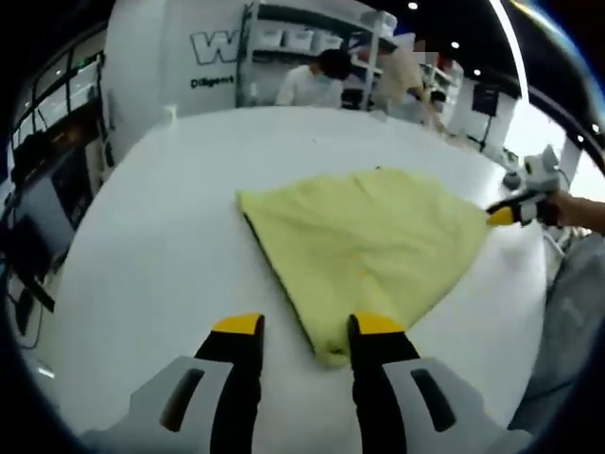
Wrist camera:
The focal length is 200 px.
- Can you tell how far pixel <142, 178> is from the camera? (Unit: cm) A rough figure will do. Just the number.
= 26
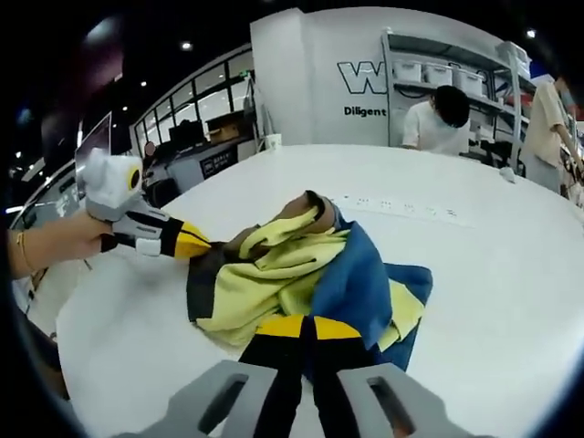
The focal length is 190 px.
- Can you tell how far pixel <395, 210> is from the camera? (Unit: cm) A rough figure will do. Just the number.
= 30
